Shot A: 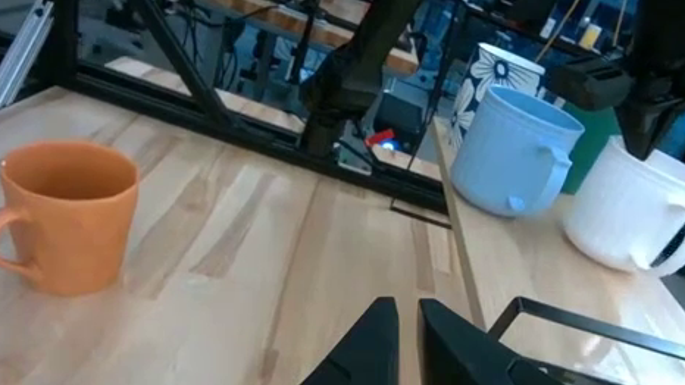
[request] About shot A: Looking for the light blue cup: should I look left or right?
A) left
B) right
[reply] B)
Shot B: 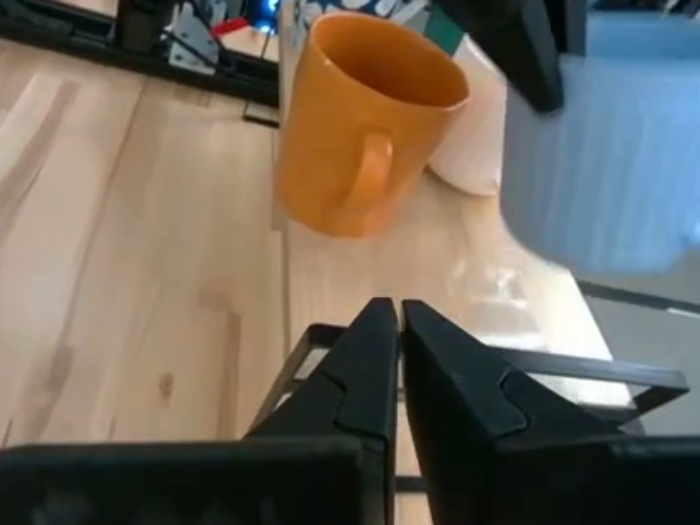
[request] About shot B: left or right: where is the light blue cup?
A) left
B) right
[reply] B)
